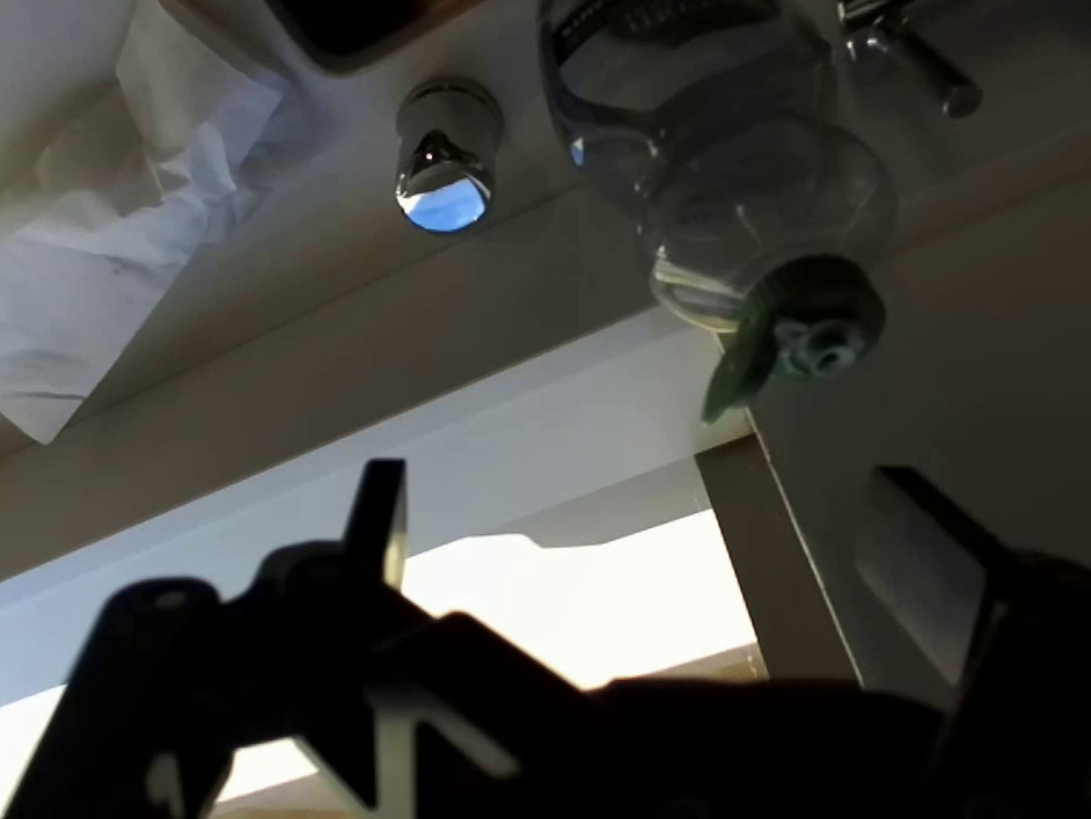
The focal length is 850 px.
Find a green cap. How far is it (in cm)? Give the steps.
Pixel: (808, 328)
Edges: (761, 280), (799, 377)
Span in the image = sqrt((799 - 761)^2 + (377 - 280)^2) = 104 px
Physical span: about 2.4 cm
Depth = focal length * physical span / span in the image = 850 * 2.4 / 104 = 19.6 cm
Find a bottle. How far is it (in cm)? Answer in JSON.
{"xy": [690, 73], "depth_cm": 23.6}
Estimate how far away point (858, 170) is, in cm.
20.7
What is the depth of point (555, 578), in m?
0.672
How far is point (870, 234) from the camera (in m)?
0.205
